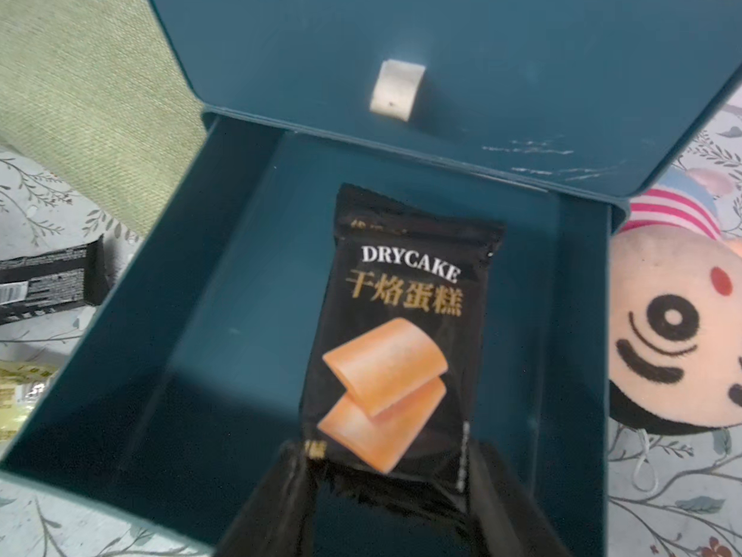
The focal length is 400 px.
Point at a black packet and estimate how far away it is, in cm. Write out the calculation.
Location: (30, 286)
Opposite edges: (25, 257), (38, 315)
Span in pixels = sqrt((38 - 25)^2 + (315 - 257)^2) = 59 px
Physical span: about 4.3 cm
Distance = focal length * physical span / span in pixels = 400 * 4.3 / 59 = 29.2 cm
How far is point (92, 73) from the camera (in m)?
0.246
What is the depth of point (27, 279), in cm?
28.4
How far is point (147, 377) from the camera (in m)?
0.182
